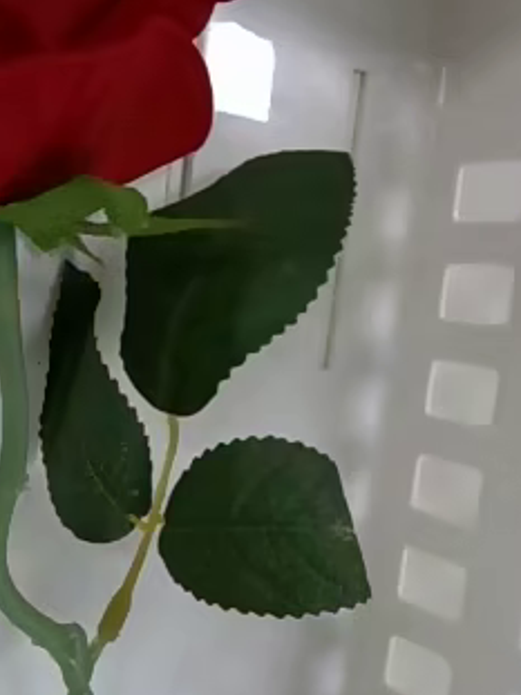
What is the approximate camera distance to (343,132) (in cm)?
21.9

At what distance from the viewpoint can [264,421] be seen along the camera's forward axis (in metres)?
0.217

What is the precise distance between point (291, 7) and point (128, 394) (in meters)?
0.096

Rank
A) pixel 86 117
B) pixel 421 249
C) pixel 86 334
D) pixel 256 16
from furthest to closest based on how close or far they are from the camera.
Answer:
pixel 421 249 → pixel 256 16 → pixel 86 334 → pixel 86 117

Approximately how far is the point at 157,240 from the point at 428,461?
9.3cm

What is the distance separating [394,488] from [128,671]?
0.083m

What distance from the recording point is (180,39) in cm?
12.8

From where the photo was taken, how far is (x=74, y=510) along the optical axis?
176 millimetres

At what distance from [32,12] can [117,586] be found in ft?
0.416

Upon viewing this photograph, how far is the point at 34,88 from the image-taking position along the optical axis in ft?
0.388

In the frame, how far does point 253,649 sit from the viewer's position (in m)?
0.221

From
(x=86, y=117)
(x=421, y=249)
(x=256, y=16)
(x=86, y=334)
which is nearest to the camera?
(x=86, y=117)

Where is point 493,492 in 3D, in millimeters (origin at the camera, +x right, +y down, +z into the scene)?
(56, 35, 211)

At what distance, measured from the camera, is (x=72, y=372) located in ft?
0.565

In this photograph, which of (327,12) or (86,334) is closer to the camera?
(86,334)

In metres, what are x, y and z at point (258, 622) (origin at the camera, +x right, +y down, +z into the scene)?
(-0.001, 0.071, 0.221)

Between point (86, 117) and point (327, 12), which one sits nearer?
point (86, 117)

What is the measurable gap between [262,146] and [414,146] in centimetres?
4.5

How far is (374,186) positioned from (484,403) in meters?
0.061

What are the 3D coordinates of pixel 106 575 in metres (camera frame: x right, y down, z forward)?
(-0.035, 0.052, 0.195)

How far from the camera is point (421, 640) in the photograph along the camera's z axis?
0.224 metres

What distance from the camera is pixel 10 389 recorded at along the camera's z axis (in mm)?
171
